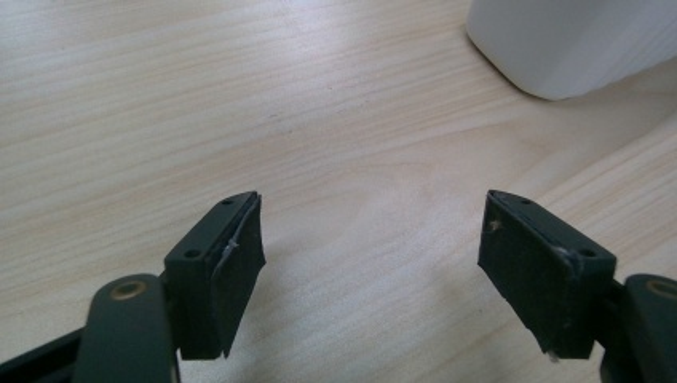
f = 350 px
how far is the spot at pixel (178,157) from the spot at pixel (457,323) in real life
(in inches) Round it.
~5 in
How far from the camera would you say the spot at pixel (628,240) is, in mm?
~127 mm
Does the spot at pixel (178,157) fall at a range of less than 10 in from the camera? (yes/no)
Yes
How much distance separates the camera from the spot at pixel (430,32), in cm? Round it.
~18 cm
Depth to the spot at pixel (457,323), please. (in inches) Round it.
~4 in
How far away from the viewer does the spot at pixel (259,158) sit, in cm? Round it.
~14 cm
